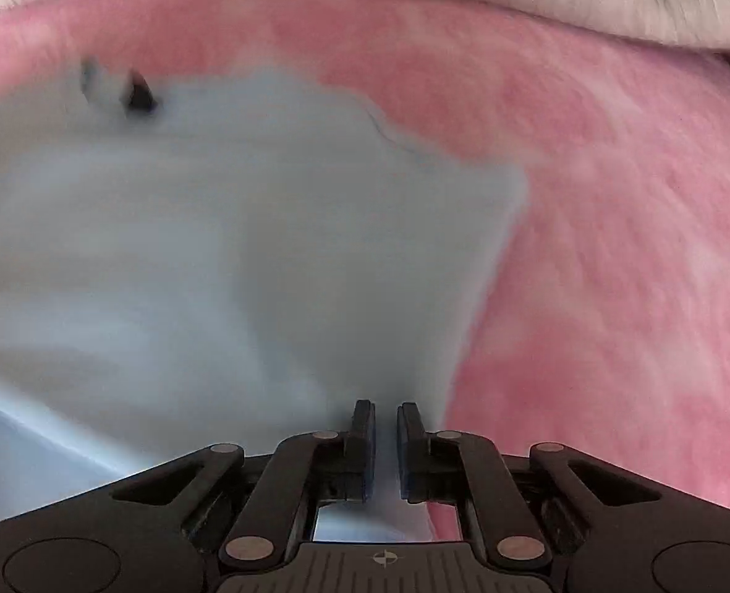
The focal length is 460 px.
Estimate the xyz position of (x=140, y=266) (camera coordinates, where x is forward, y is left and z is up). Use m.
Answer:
(0.186, 0.099, 0.014)

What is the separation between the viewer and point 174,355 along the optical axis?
17.3cm

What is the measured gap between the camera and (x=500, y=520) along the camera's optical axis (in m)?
0.067

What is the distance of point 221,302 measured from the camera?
0.183 m

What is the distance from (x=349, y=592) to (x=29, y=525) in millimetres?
53

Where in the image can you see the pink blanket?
[664, 277]

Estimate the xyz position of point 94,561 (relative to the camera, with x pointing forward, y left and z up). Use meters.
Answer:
(0.051, 0.040, -0.038)

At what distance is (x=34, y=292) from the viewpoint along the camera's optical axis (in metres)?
0.177

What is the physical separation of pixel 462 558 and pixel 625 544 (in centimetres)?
2.6

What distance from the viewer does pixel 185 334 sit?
177 mm

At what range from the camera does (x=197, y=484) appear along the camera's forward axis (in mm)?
78

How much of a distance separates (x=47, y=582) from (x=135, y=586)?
14 mm

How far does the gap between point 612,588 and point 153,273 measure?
19.2 centimetres

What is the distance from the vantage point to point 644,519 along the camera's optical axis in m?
0.060

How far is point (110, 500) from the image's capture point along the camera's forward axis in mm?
67
